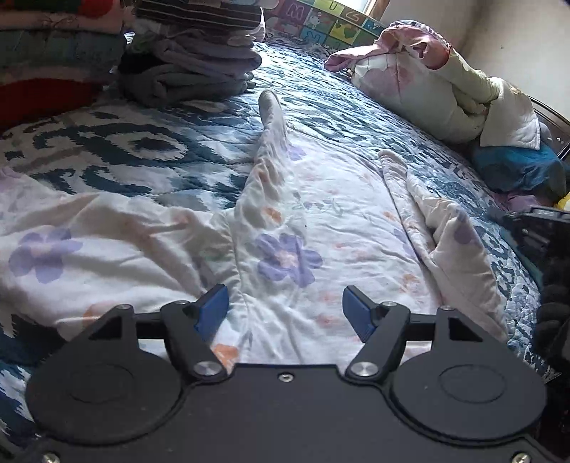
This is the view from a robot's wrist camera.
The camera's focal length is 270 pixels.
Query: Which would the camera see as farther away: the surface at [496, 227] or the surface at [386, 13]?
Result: the surface at [386, 13]
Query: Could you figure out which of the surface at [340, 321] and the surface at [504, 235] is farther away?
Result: the surface at [504, 235]
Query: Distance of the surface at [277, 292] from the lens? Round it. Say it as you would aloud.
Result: seven inches
